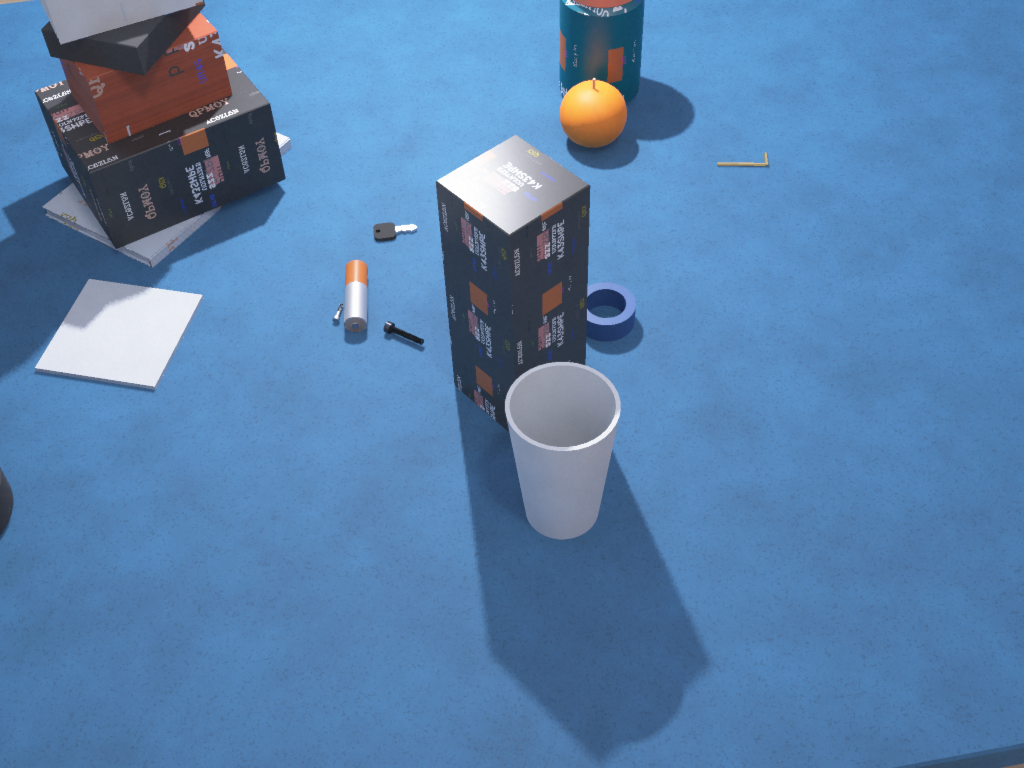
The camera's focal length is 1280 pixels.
Q1. Along the viewing direction, how far away is pixel x=502, y=131?
A1. 118.0 cm

Q2. I need the actual distance from the key near x=390, y=231 to pixel x=765, y=290, not the on-screen one.
A2. 31.8 cm

Q3. What's the distance from my viewpoint to the battery near x=356, y=296?
A3. 102.0 cm

